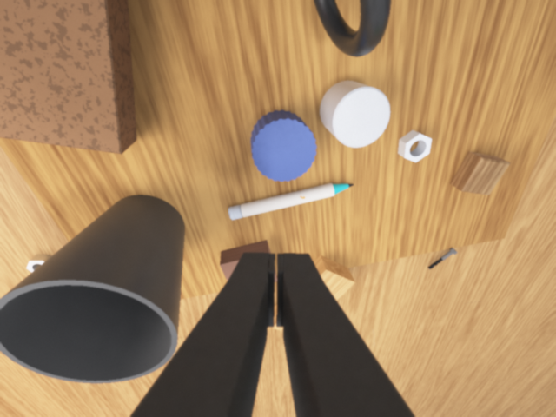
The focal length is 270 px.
From the lens, the cylinder near (354, 113) is about 15.6 cm away.
The 3D distance between the pen near (286, 200) and the block near (479, 173) comes to 15.1 cm.
The cap near (282, 146) has a depth from the camera of 16.9 cm.
Going straight from the box near (67, 74) to the nut near (420, 148) covers 22.6 cm.
Judging by eye, the pen near (286, 200) is 20.8 cm from the camera.
